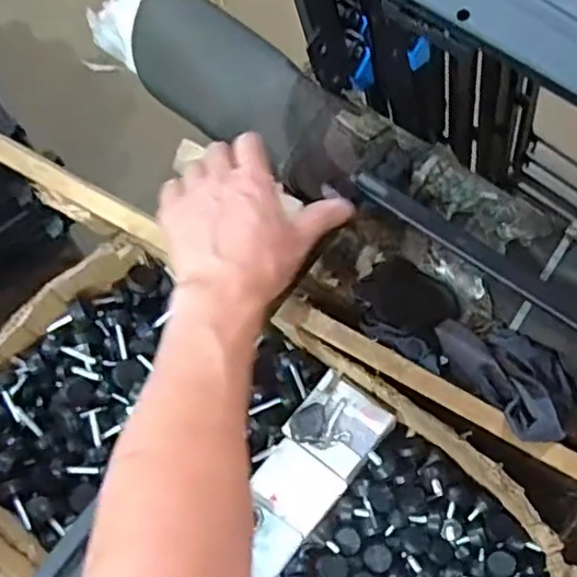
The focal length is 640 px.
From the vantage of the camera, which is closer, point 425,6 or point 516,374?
point 425,6

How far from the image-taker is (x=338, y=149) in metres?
0.647

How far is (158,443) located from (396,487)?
338 mm

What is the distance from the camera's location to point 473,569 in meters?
0.579

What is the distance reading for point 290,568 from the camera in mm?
593

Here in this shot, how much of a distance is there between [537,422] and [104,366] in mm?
454

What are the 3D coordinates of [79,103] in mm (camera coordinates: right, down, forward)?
(-490, -424, 1736)

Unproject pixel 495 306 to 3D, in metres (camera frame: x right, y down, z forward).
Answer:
(0.191, 0.018, 0.572)

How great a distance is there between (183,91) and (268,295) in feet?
1.117

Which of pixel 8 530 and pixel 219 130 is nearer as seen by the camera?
pixel 8 530

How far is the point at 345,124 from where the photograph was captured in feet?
2.103

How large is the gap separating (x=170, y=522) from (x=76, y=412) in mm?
411

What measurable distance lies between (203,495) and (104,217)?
1.327ft

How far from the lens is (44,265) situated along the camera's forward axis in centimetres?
137.8

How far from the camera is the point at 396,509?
597 mm

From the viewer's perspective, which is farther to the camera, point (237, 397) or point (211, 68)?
point (211, 68)

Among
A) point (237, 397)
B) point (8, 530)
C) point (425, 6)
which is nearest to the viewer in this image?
point (237, 397)

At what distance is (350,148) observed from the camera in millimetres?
644

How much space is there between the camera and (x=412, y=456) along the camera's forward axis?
1.994 feet

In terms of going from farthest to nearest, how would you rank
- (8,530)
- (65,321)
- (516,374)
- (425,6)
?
(65,321) → (8,530) → (516,374) → (425,6)

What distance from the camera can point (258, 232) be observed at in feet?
1.597

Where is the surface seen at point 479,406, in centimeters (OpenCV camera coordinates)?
(17.0, 10.6, 54.3)

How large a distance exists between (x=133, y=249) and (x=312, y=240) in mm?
247
